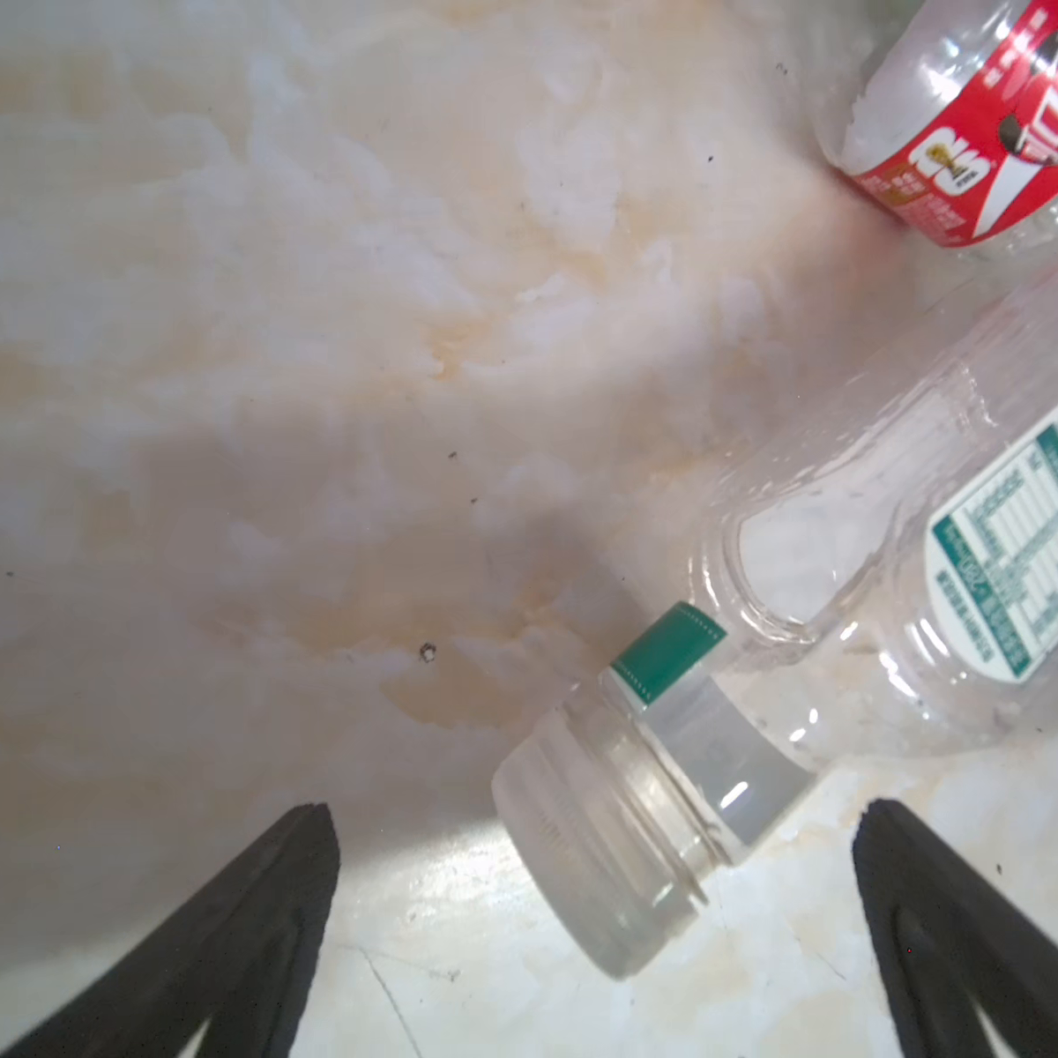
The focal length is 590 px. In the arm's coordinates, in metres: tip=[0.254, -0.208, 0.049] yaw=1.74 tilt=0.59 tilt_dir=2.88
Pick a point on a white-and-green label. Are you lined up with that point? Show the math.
White-and-green label: pixel (1055, 521)
Where the gripper would land: (535, 754)
Offset right in the picture ≈ 0.078 m
Offset up in the picture ≈ 0.048 m
Picture right, in the arm's axes = (cos(yaw), sin(yaw)) = (cos(1.74), sin(1.74)) = (-0.168, 0.986)
Picture up, in the arm's axes = (-sin(yaw), cos(yaw)) = (-0.986, -0.168)
Move = offset right * picture right + offset up * picture up = 0.078 * (-0.168, 0.986) + 0.048 * (-0.986, -0.168) = (-0.060, 0.069) m
Goal = tip + move = (0.254, -0.208) + (-0.060, 0.069) = (0.194, -0.139) m
Distance to move = sqrt((-0.060)^2 + 0.069^2) = 0.091 m
Lined up (within 0.02 m)? 0.091 >= 0.02, so no
